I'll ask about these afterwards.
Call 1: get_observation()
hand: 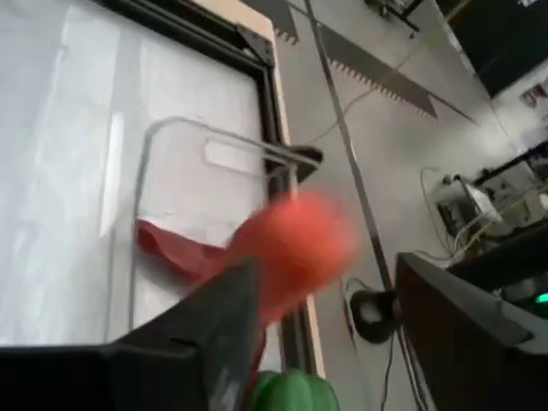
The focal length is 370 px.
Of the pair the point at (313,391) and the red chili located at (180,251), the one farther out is the red chili located at (180,251).
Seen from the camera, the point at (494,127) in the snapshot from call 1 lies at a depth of four hundred fifty centimetres.
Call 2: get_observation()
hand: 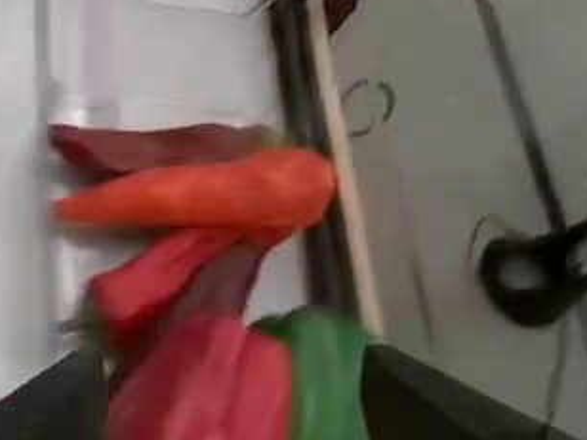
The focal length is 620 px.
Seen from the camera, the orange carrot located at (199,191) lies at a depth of thirty-one centimetres.
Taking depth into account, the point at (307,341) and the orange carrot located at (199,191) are nine centimetres apart.
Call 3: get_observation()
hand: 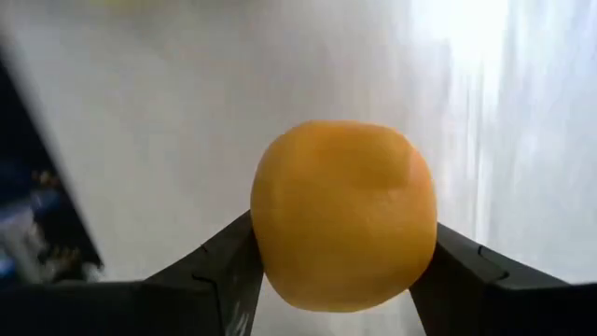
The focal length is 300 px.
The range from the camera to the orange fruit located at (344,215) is seven centimetres.
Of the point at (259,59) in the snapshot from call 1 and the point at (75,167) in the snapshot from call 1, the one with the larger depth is the point at (259,59) in the snapshot from call 1.
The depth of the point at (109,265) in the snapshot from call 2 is thirty-one centimetres.
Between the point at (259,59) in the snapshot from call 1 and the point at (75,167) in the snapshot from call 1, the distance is twenty-nine centimetres.
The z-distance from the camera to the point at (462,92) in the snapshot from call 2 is one hundred eighty-eight centimetres.
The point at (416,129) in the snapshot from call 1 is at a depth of two hundred ninety-eight centimetres.
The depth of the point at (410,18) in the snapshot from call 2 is one hundred ninety-one centimetres.
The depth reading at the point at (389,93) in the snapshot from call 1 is three hundred two centimetres.
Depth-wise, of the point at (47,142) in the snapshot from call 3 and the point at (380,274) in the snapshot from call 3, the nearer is the point at (380,274) in the snapshot from call 3.
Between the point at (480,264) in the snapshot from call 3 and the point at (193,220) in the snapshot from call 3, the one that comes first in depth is the point at (480,264) in the snapshot from call 3.
